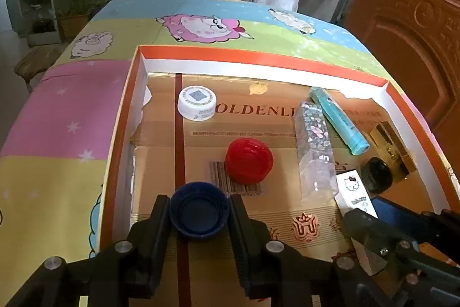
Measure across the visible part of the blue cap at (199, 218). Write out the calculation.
True size ≈ 3.0 cm
Edge pixels: (199, 182), (199, 239)
Size in pixels = 239 - 182 = 57 px
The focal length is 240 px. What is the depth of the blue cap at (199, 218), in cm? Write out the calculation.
Depth = focal length · true size / size in pixels = 240 · 3.0 / 57 = 12.6 cm
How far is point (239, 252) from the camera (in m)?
0.08
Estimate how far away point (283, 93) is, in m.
0.22
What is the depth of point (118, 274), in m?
0.06
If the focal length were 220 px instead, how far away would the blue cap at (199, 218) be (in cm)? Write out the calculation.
Depth = focal length · true size / size in pixels = 220 · 3.0 / 57 = 11.6 cm
